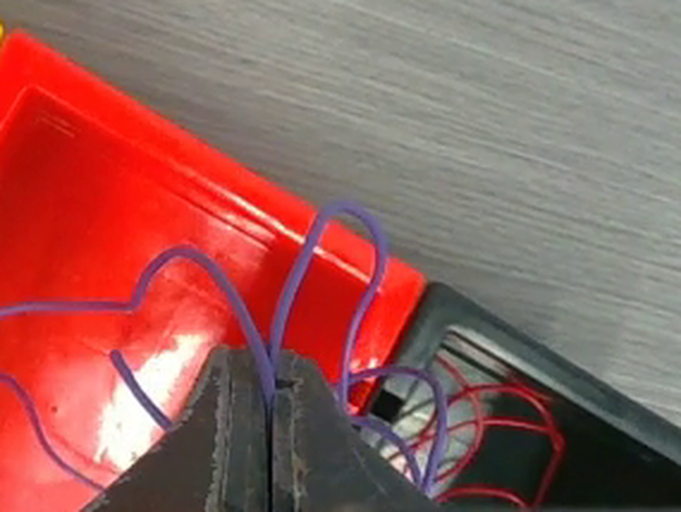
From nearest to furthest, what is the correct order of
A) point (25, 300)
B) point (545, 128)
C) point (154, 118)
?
point (154, 118), point (25, 300), point (545, 128)

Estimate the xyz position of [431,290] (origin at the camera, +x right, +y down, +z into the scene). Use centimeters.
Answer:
(2.3, 0.9, 24.6)

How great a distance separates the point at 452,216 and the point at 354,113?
5.0cm

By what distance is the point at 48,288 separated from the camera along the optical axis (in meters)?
0.290

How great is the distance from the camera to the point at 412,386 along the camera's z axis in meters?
0.247

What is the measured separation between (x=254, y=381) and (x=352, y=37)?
204 mm

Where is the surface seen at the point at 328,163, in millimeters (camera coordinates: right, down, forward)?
(-4, -31, 316)

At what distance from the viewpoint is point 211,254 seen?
300 mm

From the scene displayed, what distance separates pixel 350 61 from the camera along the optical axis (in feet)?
1.035

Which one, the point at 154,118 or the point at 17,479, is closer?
the point at 154,118

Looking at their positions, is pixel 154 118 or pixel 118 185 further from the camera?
pixel 118 185

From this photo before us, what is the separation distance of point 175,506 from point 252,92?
0.235 metres

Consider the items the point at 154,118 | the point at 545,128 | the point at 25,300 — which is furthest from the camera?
the point at 545,128

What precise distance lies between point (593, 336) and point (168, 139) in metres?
0.192

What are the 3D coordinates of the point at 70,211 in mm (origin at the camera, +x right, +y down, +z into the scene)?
(-85, -14, 290)

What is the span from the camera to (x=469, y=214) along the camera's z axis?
331 millimetres

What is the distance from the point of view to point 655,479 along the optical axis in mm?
292

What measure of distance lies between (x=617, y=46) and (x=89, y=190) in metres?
0.194

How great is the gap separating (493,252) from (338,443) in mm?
238

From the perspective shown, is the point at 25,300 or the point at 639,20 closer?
the point at 25,300

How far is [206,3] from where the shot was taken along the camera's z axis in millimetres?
301

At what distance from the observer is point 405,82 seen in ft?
1.055

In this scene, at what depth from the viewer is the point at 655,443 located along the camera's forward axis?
268 millimetres
